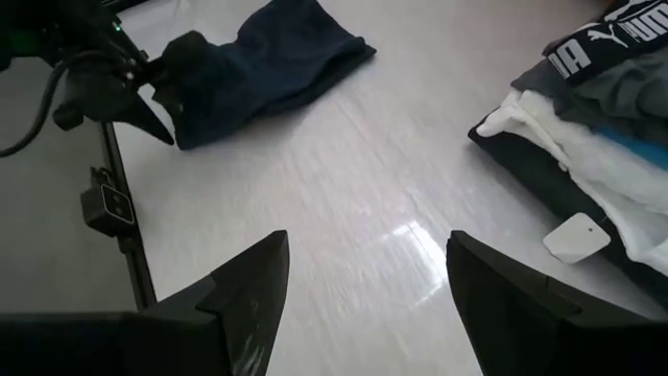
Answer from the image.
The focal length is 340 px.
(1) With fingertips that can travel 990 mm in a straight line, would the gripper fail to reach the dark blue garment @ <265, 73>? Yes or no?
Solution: no
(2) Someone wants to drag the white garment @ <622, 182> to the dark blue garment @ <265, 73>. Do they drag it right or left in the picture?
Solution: left
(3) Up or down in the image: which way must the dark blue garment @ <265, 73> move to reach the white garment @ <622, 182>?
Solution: down
